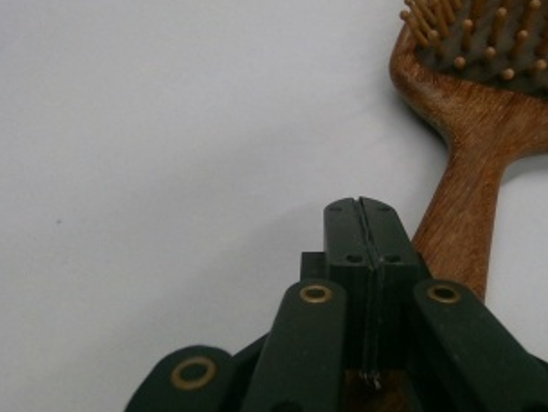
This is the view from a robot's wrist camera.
(1) How far is the brush handle at (460, 227) from where the picture was taken? Measure in inches.
Solution: Its depth is about 3.7 in.
(2) Measured from the camera, is pixel (247, 29) farther than pixel (369, 348)? (yes/no)
Solution: Yes.
(3) Range to pixel (247, 243)? Measure in inches.
Solution: The depth is 5.1 in.
(4) which is deeper pixel (397, 65) or pixel (293, 297)
Solution: Pixel (397, 65) is farther.
(5) What is the distance between the camera and pixel (365, 389)? Measure in inches.
Solution: 3.2 in from the camera.
(6) Camera-to-pixel (6, 155) range? Measure in inches.
Solution: Somewhere near 6.4 in.
(7) Measure how far pixel (247, 243) and the brush handle at (460, 227) are from each other. Measure in inches.
Solution: About 2.6 in apart.
